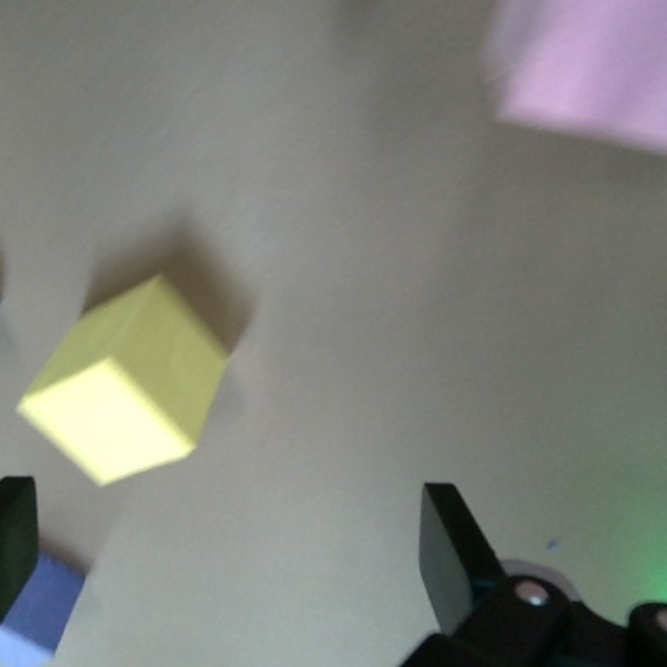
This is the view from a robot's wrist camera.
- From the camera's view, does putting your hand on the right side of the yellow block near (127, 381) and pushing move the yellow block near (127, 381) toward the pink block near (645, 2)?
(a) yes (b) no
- b
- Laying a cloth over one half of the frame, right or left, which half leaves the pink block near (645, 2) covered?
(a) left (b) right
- b
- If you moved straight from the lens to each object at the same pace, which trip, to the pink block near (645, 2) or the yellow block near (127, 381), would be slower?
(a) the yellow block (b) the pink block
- a
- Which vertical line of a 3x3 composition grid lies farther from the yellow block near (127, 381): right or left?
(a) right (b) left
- a
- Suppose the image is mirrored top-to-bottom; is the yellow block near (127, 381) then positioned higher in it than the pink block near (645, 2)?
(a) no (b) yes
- b
